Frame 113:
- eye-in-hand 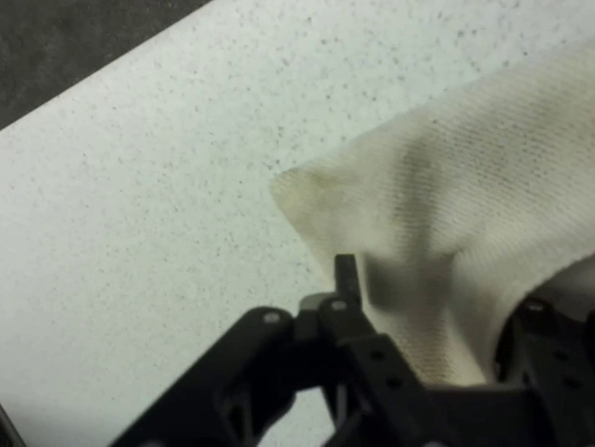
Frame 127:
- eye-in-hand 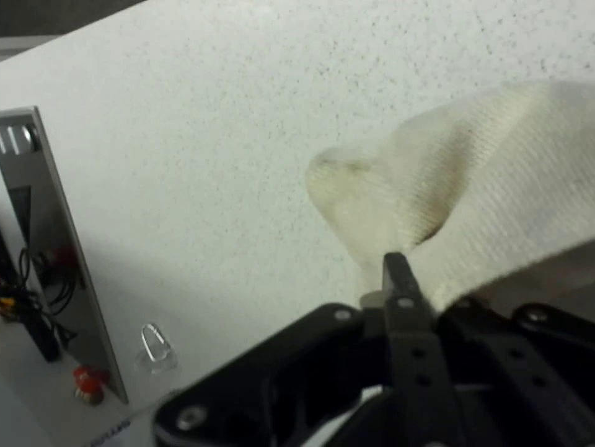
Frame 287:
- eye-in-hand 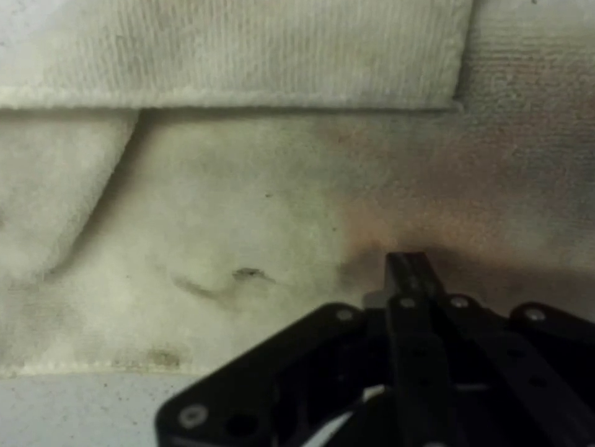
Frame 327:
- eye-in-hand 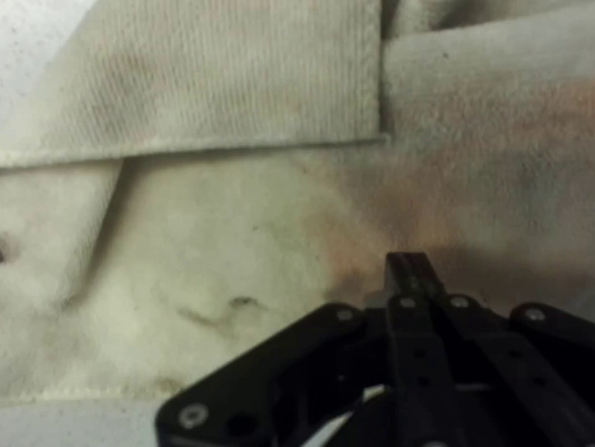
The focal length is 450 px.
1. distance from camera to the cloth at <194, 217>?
The camera is separated from the cloth at <194, 217> by 20.5 centimeters.
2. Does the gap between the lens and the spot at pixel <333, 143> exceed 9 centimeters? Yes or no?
Yes.
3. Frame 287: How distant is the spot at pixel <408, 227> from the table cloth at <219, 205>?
The table cloth at <219, 205> and the spot at pixel <408, 227> are 7.6 centimeters apart.
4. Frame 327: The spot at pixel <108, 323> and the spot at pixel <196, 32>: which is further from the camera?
Between the spot at pixel <108, 323> and the spot at pixel <196, 32>, the object deeper in the scene is the spot at pixel <108, 323>.
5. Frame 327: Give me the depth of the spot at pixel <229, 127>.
The camera is separated from the spot at pixel <229, 127> by 16.8 centimeters.
